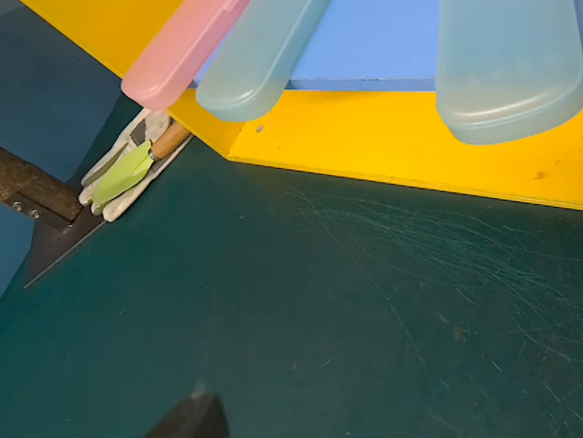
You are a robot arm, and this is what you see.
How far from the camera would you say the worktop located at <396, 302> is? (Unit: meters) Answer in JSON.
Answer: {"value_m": 0.393}
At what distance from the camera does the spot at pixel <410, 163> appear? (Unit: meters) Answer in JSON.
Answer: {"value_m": 0.434}
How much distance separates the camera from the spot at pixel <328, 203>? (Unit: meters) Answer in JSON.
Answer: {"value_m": 0.486}
